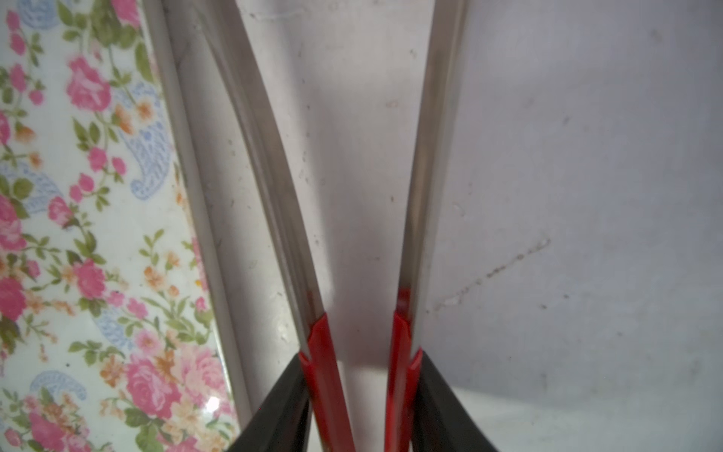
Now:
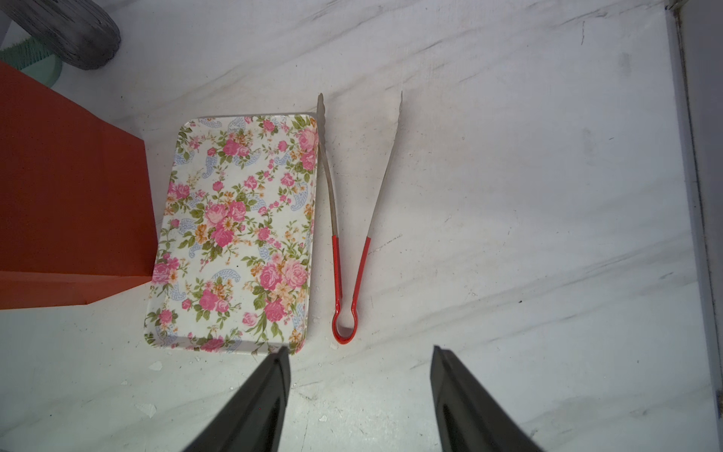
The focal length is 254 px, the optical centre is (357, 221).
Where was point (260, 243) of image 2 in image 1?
[93, 307]
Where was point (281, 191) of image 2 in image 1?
[86, 135]
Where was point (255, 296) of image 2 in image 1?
[135, 431]
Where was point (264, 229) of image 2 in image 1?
[87, 267]
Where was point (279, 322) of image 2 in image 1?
out of view
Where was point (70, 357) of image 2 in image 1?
out of view
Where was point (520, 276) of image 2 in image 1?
out of view
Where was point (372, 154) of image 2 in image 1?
out of view
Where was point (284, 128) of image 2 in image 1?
out of view
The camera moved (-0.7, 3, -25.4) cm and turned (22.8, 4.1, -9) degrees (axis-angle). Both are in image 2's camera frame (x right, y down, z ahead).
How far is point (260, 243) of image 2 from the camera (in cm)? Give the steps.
Same point in image 1: (93, 307)
Lens distortion: small
Without the rotation = (93, 307) rotated by (-22.8, -4.1, 9) degrees = (-41, 396)
Shift in x = -41 − 260 = -301 px
Pixels from centre = -41 − 357 = -398 px
Depth = (focal length × move right − pixels from centre × move ahead) / shift = (254 × (-0.7) − (-398) × (-25.4)) / (-301) = (-177.8 − 10109.2) / (-301) = -10287 / (-301) = 34.2 cm
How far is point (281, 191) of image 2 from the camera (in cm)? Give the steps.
Same point in image 1: (86, 135)
Lens distortion: small
Without the rotation = (86, 135) rotated by (-22.8, -4.1, 9) degrees = (79, 195)
Shift in x = 79 − 281 = -202 px
Pixels from centre = 79 − 357 = -278 px
Depth = (focal length × move right − pixels from centre × move ahead) / shift = (254 × (-0.7) − (-278) × (-25.4)) / (-202) = (-177.8 − 7061.2) / (-202) = -7239 / (-202) = 35.8 cm
